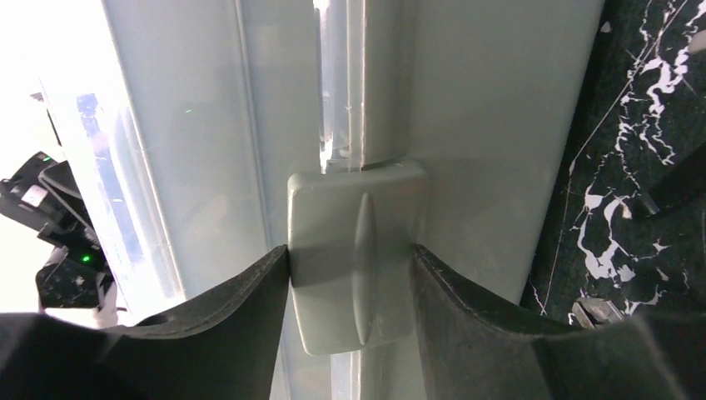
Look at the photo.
| the pale green latch located at <356, 254> horizontal offset from tool tip | Right 1 centimetre. |
